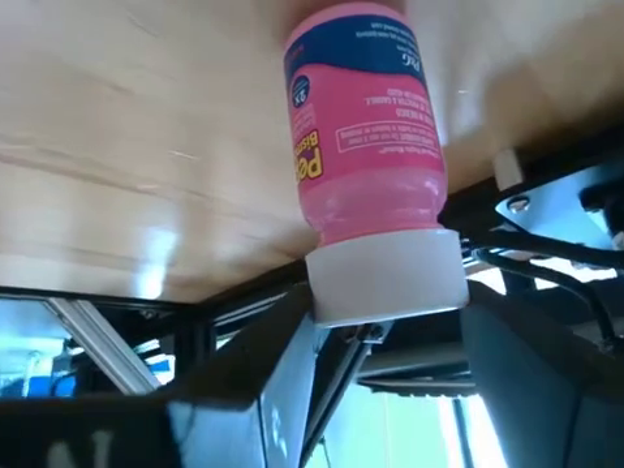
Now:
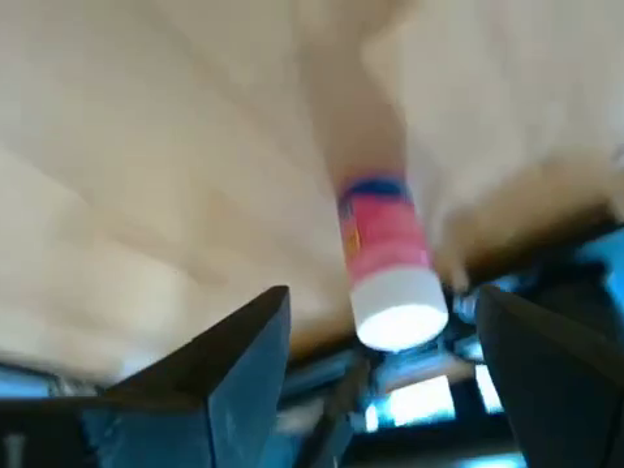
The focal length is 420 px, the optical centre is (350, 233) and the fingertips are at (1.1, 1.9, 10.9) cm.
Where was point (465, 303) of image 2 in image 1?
[514, 203]
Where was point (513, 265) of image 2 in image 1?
[593, 149]
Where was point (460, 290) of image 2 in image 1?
[508, 186]
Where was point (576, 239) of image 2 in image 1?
out of view
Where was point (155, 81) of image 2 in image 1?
out of view
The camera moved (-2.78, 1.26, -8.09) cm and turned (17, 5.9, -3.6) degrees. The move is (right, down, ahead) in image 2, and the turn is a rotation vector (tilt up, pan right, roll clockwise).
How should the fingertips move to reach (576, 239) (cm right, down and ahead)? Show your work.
Match in image 1: out of view, so can't triangulate
Depth ≈ 25.2 cm
Right of the camera ≈ 13.7 cm
Down from the camera ≈ 0.3 cm
From the fingertips = (right, down, depth) - fingertips = (13.7, 0.3, 25.2) - (1.1, 1.9, 10.9) = (12.6, -1.6, 14.3) cm
Between the fingers? no
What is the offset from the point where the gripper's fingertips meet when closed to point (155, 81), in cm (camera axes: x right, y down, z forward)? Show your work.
Match in image 1: out of view, so can't triangulate
Depth ≈ 15.0 cm
Right of the camera = (x - centre x) * depth / focal length = (155 - 350) * 15.0 / 420 = -7.0 cm
Down from the camera = (y - centre y) * depth / focal length = (81 - 233) * 15.0 / 420 = -5.4 cm
From the fingertips = (right, down, depth) - fingertips = (-7.0, -5.4, 15.0) - (1.1, 1.9, 10.9) = (-8.1, -7.3, 4.1) cm
Between the fingers? no
